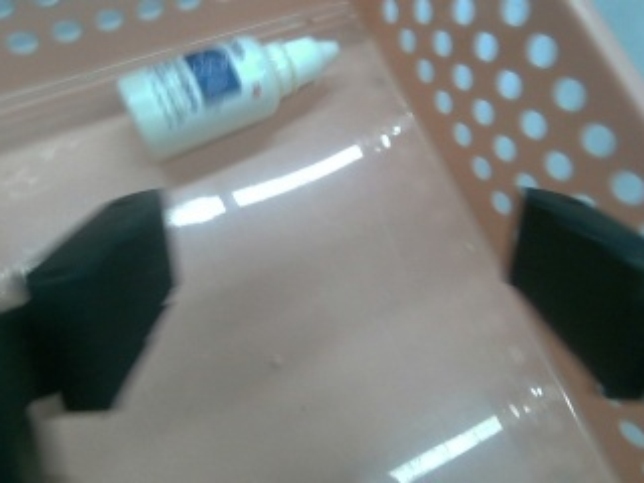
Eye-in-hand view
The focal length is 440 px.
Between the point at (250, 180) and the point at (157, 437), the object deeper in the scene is the point at (250, 180).
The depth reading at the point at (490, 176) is 16.2 cm.
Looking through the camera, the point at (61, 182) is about 16.1 cm away.
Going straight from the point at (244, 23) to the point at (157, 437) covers 16.5 cm.
